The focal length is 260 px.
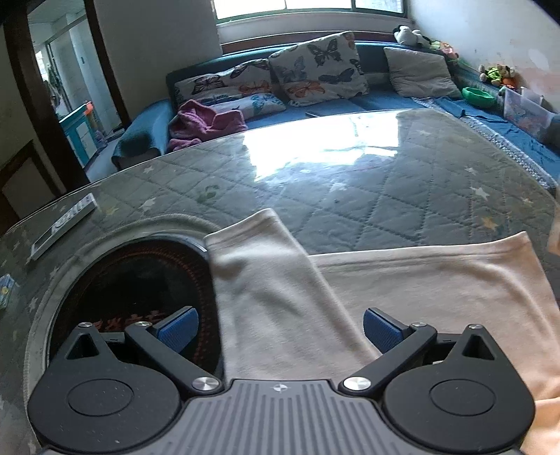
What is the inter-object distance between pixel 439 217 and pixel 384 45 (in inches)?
80.61

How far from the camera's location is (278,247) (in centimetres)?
23.4

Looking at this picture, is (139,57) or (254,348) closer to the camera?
(254,348)

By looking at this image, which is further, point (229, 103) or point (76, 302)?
point (229, 103)

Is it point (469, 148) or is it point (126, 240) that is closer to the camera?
point (126, 240)

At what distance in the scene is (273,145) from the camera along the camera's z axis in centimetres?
38.3

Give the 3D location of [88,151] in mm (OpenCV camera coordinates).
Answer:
(-2413, -1170, 2405)

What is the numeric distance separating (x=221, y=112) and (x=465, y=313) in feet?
4.712

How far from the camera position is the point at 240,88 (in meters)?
1.409

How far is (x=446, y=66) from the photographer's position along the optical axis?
4.771ft

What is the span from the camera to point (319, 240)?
0.241m

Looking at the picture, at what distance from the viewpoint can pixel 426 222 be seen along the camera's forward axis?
9.39 inches

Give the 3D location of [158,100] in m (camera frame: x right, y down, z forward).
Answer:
(-0.906, -1.053, 1.516)

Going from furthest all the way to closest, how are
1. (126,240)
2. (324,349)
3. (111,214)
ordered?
(111,214) → (126,240) → (324,349)

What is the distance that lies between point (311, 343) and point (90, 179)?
2872mm

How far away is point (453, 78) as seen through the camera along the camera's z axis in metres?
1.547

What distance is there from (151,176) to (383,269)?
0.375m

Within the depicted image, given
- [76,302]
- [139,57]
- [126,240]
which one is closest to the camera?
[76,302]

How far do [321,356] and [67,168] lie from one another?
2638mm

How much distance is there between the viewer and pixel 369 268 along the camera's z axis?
21.0 cm

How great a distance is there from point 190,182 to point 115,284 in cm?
17.7

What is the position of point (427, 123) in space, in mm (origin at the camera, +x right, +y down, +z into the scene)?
(280, -237, 405)

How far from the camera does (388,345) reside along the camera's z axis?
10.8cm
